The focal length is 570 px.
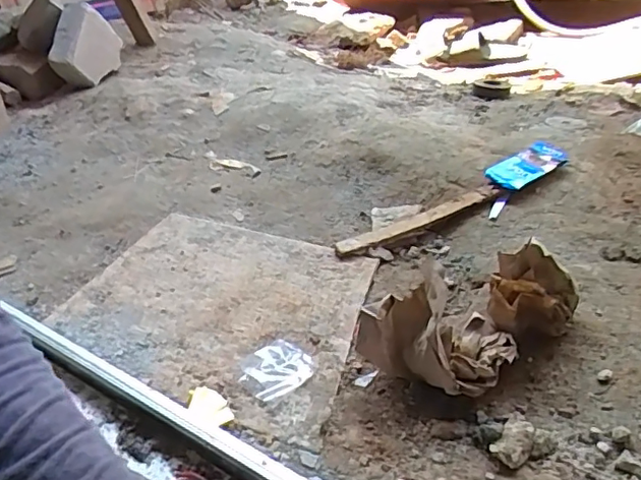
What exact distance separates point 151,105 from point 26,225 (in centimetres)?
35.5

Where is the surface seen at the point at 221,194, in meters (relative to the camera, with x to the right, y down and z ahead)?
(-0.159, -0.072, 0.916)

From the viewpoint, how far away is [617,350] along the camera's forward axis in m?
0.557

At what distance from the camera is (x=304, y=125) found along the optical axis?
1.031 meters

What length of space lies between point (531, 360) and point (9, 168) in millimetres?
946

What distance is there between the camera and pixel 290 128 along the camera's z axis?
3.402ft

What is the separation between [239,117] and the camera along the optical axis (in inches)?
43.24

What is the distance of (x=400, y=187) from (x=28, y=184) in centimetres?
64.6

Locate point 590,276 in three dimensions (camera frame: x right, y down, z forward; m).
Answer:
(0.301, 0.040, 0.638)

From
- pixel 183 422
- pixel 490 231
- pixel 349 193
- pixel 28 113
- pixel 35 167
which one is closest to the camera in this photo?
pixel 183 422

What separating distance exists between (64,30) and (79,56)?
6.6 centimetres

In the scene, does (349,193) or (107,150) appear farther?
(107,150)

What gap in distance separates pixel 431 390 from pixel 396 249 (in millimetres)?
243

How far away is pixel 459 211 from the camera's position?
2.521 ft

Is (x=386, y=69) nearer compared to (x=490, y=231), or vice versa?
(x=490, y=231)

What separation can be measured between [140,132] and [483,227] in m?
0.679

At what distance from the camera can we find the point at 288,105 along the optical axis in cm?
107.8

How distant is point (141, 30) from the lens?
163.1cm

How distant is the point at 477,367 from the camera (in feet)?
1.705

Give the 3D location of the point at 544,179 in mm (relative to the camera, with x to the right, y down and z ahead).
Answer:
(305, -82, 780)

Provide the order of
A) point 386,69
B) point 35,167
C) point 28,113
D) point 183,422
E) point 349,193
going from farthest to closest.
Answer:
1. point 386,69
2. point 28,113
3. point 35,167
4. point 349,193
5. point 183,422

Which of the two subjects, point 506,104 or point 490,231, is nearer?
point 490,231

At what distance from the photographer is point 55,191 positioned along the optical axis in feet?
3.215
